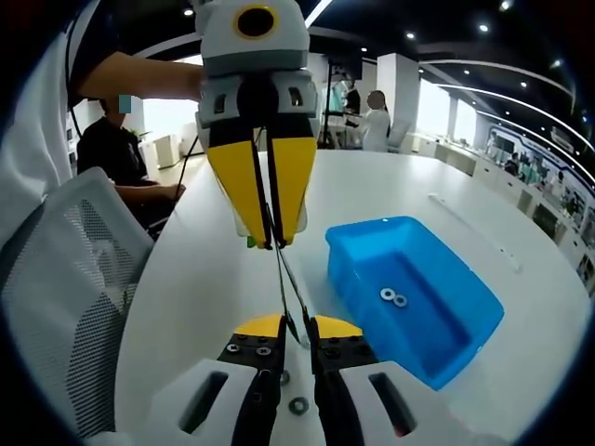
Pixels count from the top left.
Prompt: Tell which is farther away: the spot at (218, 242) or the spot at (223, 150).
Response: The spot at (218, 242).

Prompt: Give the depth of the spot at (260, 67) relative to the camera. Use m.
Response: 0.11 meters.

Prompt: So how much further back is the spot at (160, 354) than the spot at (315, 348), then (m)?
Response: 0.04 meters.

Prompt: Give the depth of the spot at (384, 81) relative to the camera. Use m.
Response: 2.96 meters.

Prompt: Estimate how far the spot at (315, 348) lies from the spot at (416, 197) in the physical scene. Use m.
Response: 0.44 meters.

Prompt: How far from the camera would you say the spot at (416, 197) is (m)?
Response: 0.40 meters.

